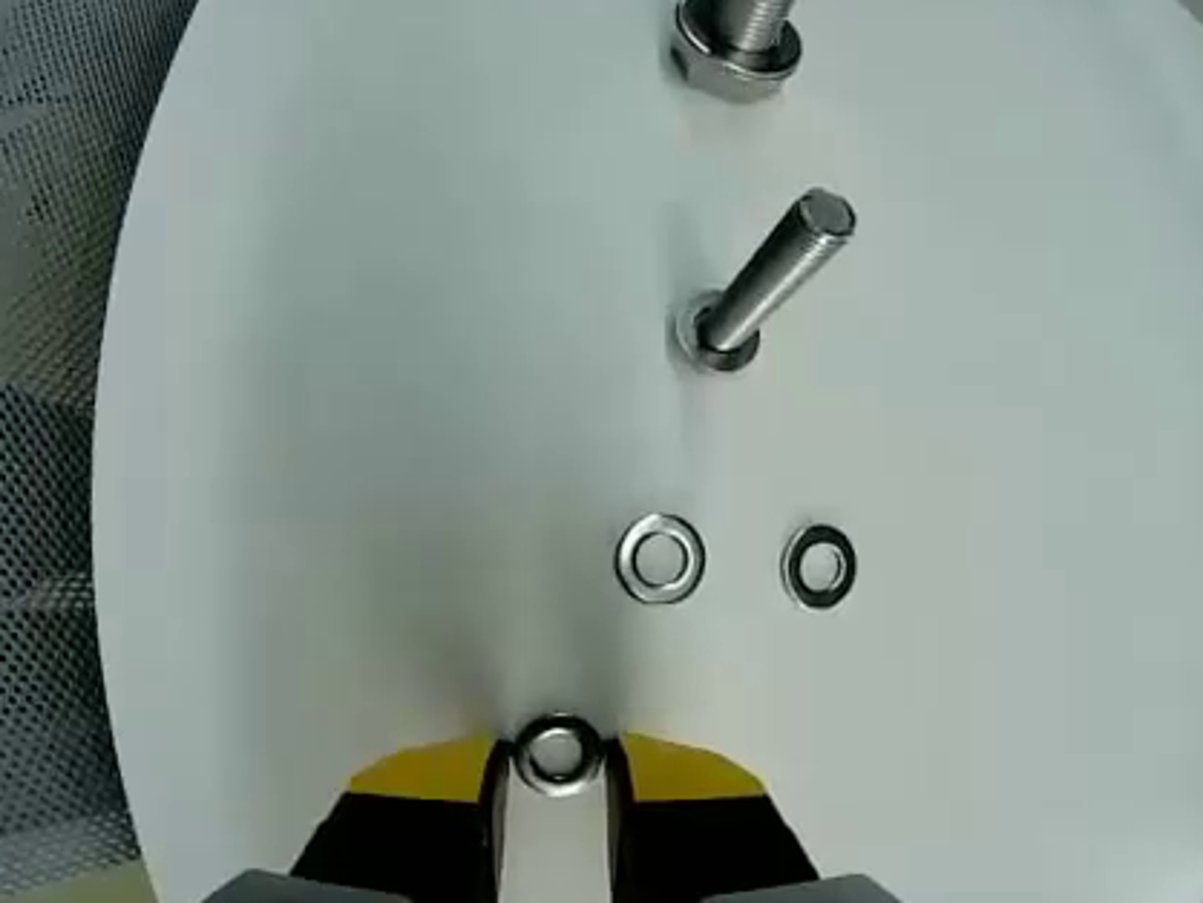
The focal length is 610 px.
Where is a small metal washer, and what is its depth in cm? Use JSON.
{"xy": [672, 527], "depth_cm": 12.9}
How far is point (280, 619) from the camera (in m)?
0.127
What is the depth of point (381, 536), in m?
0.129
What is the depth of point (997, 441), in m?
0.133
